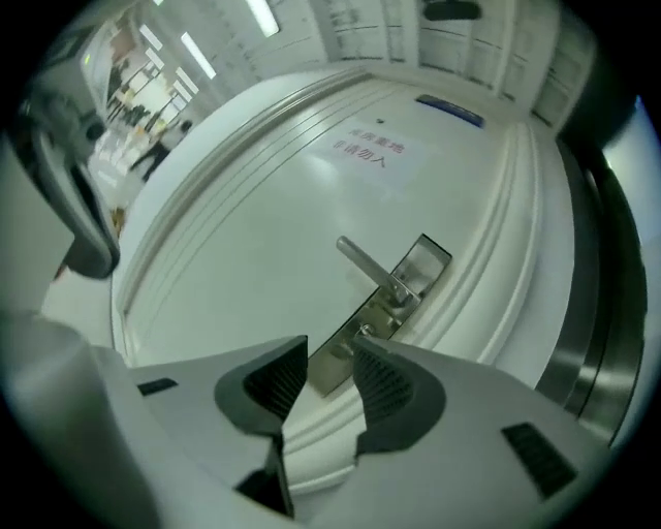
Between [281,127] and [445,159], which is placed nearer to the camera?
[445,159]

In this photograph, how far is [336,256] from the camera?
293 millimetres

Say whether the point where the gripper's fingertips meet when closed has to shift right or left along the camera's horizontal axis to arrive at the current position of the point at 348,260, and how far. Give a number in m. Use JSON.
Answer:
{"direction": "right", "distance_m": 0.040}

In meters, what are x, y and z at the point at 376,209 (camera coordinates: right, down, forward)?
(0.096, -0.112, 0.311)

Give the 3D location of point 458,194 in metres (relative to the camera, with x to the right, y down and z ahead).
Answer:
(0.294, -0.156, 0.285)

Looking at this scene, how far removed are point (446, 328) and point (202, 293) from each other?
51.6cm

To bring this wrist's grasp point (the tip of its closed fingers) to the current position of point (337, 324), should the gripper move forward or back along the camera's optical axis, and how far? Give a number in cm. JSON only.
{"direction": "forward", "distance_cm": 14.5}

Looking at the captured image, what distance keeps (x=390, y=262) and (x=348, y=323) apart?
0.129 metres

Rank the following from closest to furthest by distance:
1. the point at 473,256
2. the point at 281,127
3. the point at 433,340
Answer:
the point at 433,340 < the point at 473,256 < the point at 281,127

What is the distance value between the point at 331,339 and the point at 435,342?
6.30 inches

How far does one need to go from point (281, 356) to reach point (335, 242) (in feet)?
0.809

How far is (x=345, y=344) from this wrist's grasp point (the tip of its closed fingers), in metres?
0.153

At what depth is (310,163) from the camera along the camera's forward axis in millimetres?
400

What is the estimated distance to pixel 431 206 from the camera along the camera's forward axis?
0.290 metres

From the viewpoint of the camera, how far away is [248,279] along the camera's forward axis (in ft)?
1.033

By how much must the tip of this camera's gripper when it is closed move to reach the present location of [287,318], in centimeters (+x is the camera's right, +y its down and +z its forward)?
(-7.2, 5.0, 16.4)

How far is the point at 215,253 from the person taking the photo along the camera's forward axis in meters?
0.363

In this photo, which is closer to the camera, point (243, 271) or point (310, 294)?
point (310, 294)

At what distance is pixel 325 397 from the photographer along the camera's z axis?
210 mm

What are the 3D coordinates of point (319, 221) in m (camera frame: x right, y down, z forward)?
(-0.024, -0.087, 0.327)

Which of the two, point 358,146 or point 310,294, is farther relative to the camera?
point 358,146

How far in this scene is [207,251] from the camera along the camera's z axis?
374 mm

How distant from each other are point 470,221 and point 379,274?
0.844 feet

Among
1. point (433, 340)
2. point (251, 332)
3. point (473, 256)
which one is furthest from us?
point (251, 332)

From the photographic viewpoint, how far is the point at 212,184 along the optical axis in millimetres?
491

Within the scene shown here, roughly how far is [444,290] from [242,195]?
1.820 feet

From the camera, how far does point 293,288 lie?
11.33 inches
